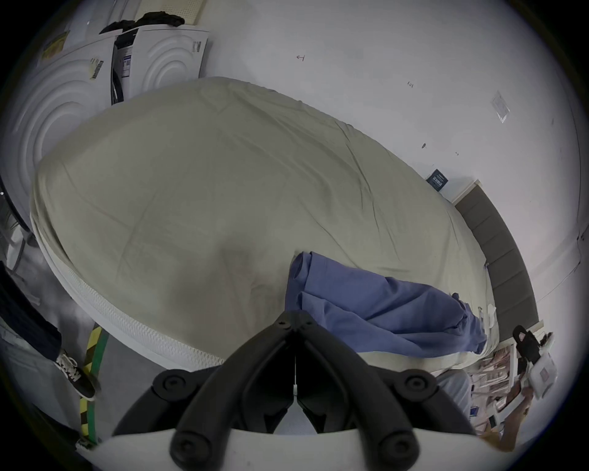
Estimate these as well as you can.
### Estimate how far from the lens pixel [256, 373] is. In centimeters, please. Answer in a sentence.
Pixel [256, 373] sits 5.2cm from the camera.

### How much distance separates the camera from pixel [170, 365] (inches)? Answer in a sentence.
The z-distance from the camera to pixel [170, 365] is 4.2in.

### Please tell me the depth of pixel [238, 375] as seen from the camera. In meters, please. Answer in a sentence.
From the lens, pixel [238, 375] is about 0.048m away.

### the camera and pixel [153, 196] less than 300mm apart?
Yes.

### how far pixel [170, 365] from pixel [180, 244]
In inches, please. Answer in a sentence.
The distance separating pixel [170, 365] and pixel [180, 244] is roughly 5.3in.

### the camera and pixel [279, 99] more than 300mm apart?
Yes.

